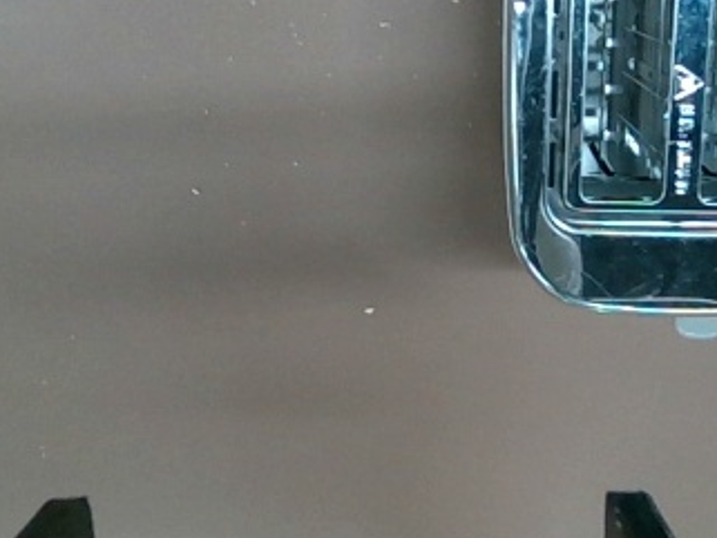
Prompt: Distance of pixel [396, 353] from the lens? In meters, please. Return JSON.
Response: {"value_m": 0.613}

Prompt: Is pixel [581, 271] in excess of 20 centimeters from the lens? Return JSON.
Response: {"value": true}

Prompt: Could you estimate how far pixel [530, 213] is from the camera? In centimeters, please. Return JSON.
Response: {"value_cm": 38.5}

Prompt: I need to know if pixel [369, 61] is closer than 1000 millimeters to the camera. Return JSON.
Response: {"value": true}

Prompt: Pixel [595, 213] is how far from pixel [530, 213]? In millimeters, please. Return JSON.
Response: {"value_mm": 29}

